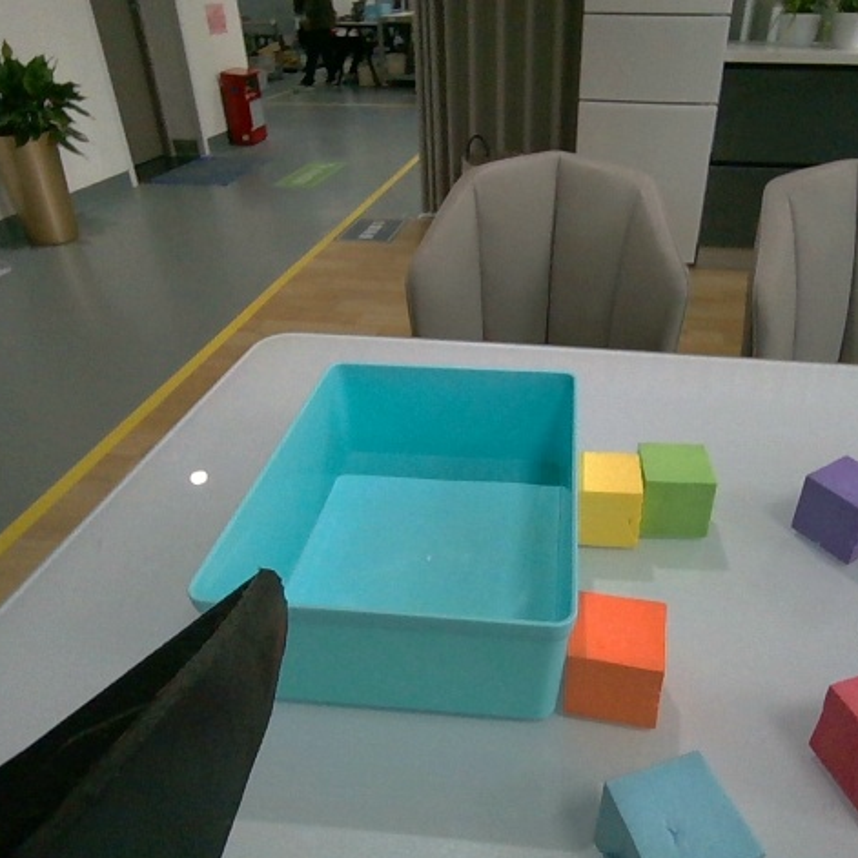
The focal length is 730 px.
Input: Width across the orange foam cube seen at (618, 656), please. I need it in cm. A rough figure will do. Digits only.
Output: 6
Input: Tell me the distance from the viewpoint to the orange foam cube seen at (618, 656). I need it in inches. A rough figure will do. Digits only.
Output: 18
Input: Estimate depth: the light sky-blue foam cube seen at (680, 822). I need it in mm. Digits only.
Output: 362
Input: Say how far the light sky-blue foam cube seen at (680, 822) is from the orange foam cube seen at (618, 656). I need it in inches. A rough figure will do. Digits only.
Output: 4
